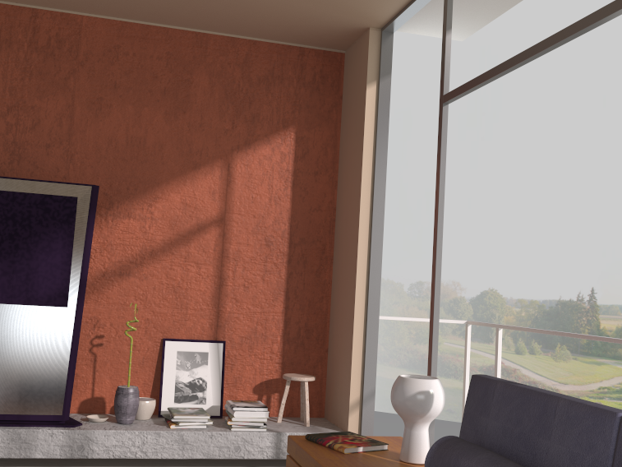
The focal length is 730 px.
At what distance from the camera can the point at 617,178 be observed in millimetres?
20304

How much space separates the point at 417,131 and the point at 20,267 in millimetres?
19153

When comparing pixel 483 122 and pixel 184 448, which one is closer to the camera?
pixel 184 448

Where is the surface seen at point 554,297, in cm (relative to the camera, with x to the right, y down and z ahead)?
(686, 179, 2069)

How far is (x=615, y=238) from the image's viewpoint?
20.2 metres

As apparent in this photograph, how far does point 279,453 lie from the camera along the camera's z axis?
4916mm

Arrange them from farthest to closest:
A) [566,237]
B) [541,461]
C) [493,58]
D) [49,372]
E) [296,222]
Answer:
[493,58]
[566,237]
[296,222]
[49,372]
[541,461]

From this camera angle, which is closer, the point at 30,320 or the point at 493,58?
the point at 30,320

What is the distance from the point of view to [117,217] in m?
5.29

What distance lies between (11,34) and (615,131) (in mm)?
18659

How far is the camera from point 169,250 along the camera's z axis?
5375 mm

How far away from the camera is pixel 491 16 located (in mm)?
4949

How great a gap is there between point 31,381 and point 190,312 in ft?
4.00

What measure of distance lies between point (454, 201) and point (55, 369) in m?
18.5

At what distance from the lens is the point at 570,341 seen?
20.4 meters

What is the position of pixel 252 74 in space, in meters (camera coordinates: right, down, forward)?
(-0.45, -1.23, 5.62)

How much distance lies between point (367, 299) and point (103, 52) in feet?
8.68

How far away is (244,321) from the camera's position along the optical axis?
5.49m

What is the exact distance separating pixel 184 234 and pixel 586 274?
682 inches

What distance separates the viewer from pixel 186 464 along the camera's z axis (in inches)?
196

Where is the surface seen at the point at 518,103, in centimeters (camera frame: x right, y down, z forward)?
(615, -386, 2161)

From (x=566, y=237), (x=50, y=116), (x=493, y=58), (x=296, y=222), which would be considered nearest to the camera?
(x=50, y=116)

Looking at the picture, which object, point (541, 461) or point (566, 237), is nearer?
point (541, 461)
